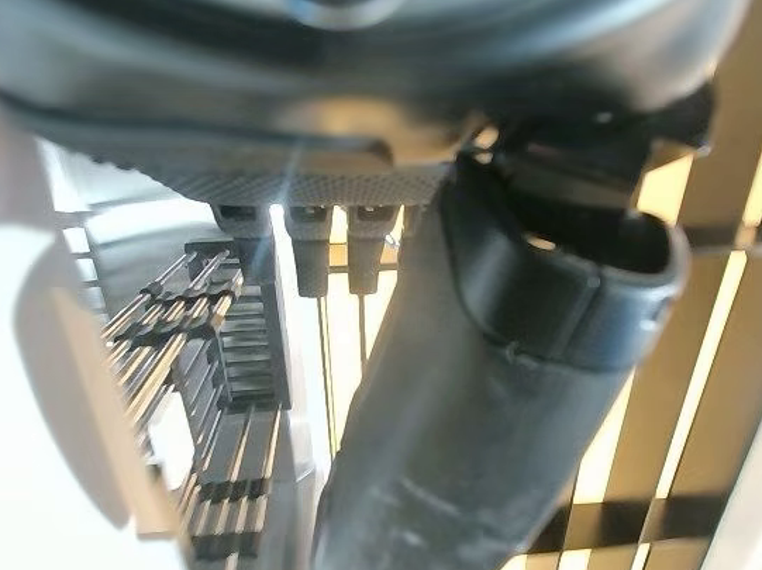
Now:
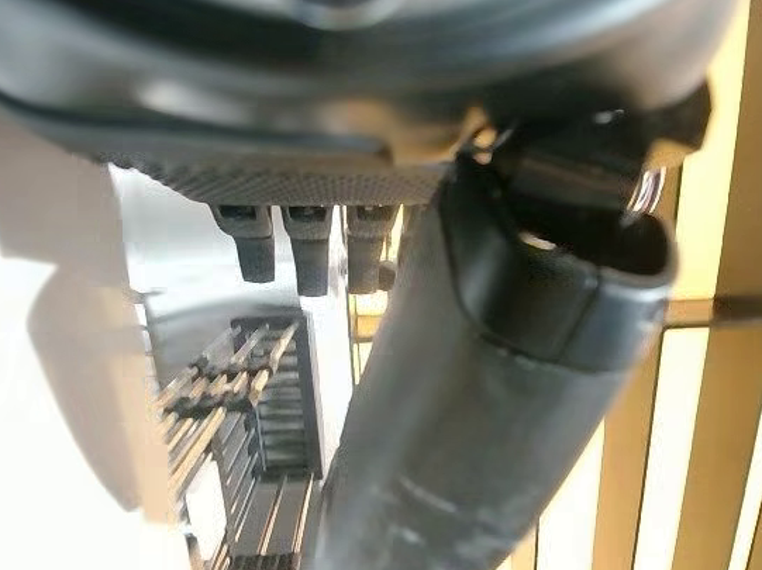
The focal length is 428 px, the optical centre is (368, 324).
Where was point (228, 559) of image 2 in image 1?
[198, 487]
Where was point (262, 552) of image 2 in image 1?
[233, 479]
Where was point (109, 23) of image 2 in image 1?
on the gripper
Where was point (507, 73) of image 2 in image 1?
on the gripper
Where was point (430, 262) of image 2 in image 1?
on the gripper
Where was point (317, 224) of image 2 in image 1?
on the gripper
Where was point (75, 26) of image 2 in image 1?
on the gripper
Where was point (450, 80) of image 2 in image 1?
on the gripper
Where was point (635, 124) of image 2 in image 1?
on the gripper
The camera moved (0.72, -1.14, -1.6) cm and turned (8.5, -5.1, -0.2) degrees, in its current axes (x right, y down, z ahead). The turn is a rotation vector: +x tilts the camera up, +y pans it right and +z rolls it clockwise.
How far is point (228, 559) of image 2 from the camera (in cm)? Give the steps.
Same point in image 1: (198, 487)
Lens distortion: small
With the camera's turn undone = (198, 487) rotated by (-8.5, 5.1, 0.2) degrees = (230, 557)
Parallax in x = 230 - 228 = 2 px, too small to triangulate
Estimated depth ≈ 39.0 cm
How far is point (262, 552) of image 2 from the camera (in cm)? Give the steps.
Same point in image 1: (233, 479)
Lens distortion: small
With the camera's turn undone = (233, 479) rotated by (-8.5, 5.1, 0.2) degrees = (266, 550)
Parallax in x = 266 - 262 = 4 px, too small to triangulate
Estimated depth ≈ 40.2 cm
